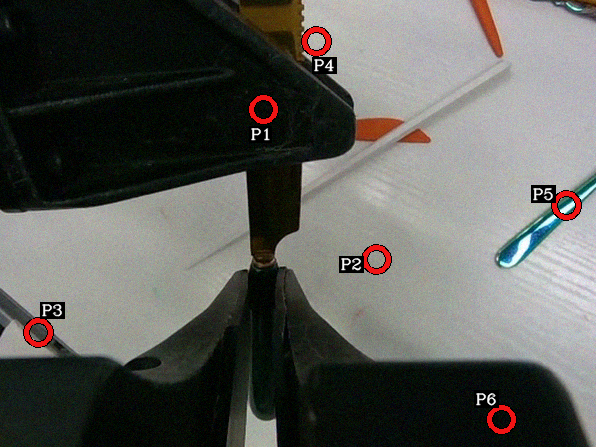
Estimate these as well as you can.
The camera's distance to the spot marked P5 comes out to 9.2in.
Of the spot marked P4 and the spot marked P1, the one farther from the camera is the spot marked P4.
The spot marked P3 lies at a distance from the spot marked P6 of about 14.7in.
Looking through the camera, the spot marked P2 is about 10.3in away.
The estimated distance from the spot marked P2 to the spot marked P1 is 6.7in.
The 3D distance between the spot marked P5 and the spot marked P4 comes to 6.9in.
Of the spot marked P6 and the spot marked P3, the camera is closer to the spot marked P6.
